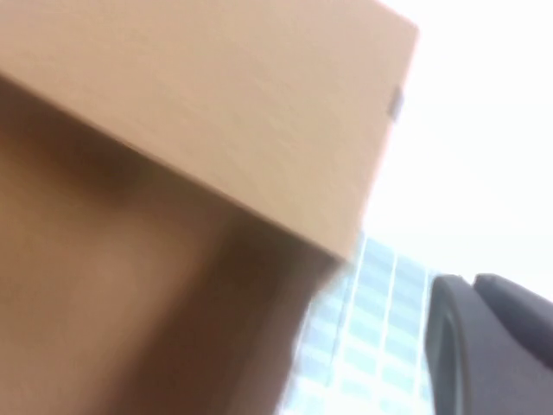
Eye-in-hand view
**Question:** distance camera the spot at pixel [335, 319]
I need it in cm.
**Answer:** 60.8 centimetres

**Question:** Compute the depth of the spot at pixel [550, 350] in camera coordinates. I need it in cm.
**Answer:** 8.7 centimetres

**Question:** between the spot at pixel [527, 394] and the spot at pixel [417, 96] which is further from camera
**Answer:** The spot at pixel [417, 96]

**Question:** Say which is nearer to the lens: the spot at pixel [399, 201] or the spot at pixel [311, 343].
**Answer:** The spot at pixel [311, 343]

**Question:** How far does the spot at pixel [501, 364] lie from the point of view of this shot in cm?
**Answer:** 7.7 centimetres

